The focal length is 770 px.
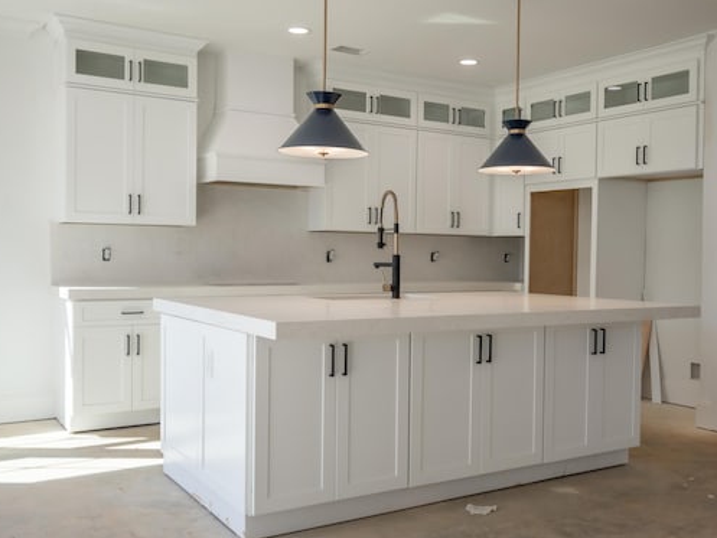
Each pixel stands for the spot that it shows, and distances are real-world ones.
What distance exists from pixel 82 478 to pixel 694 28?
448 cm

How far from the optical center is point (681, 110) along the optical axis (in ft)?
16.9

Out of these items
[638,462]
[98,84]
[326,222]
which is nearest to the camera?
[638,462]

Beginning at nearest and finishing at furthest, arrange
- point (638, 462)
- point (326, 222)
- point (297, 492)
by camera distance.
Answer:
point (297, 492) < point (638, 462) < point (326, 222)

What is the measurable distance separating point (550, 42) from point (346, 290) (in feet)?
7.53

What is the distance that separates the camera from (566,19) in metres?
4.74

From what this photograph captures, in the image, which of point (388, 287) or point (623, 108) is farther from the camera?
point (623, 108)

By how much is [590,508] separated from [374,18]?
314 cm

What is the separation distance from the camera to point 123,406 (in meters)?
5.00

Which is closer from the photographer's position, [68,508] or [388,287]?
[68,508]

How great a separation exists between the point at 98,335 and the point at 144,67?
5.94ft

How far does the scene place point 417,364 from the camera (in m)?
3.35

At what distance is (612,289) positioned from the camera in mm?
5957

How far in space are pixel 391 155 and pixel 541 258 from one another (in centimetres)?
162

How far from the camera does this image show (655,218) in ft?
19.8

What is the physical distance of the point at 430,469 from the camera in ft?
11.1

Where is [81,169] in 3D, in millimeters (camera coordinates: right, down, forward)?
(-1786, -643, 5058)

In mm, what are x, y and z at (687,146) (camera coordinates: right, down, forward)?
(2225, -830, 5111)

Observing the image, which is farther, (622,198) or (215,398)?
(622,198)

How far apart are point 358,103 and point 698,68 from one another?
2.51 meters

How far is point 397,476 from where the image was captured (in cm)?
330

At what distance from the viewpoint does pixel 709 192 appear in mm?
4989

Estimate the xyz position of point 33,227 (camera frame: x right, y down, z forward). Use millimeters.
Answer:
(-2184, -282, 5290)
